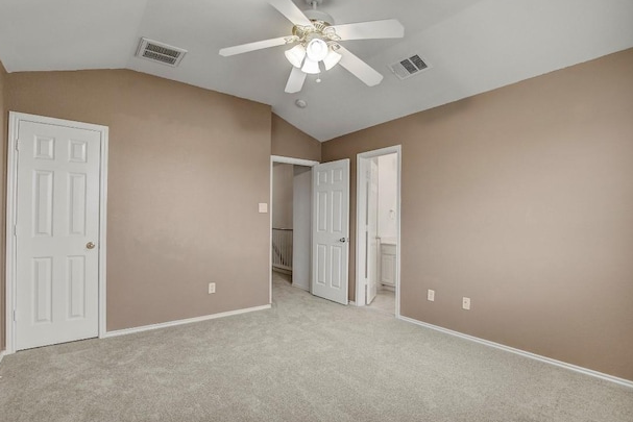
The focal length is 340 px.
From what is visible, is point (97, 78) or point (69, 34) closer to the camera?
point (69, 34)

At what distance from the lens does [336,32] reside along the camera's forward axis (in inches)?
85.1

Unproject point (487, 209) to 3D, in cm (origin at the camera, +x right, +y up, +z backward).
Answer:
(165, 1, -324)

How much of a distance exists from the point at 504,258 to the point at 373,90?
7.16 ft

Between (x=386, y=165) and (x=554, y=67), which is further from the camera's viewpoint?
(x=386, y=165)

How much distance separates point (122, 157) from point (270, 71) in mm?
1783

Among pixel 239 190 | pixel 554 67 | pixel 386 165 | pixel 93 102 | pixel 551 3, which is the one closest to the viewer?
pixel 551 3

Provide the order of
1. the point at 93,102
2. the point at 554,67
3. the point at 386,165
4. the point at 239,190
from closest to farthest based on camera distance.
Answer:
the point at 554,67 < the point at 93,102 < the point at 239,190 < the point at 386,165

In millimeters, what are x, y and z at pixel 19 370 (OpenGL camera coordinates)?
(-2290, -1230, -2596)

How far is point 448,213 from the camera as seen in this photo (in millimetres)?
3560

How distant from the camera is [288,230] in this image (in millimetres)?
6877

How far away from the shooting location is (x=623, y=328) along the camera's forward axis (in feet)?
8.10

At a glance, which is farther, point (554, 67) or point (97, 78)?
point (97, 78)

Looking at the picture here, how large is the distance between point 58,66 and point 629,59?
465cm

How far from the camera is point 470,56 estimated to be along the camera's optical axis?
9.55 feet

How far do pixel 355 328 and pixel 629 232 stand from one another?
2.48 metres

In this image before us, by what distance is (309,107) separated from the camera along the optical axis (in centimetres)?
439

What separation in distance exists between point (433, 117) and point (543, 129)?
3.65 ft

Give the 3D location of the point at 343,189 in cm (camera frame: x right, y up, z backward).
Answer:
(37, 30, -463)

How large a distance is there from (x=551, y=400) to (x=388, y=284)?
334 cm

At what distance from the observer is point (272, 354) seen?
2948 millimetres

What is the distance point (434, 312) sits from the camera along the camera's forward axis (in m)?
3.67

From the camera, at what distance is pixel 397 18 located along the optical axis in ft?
8.65
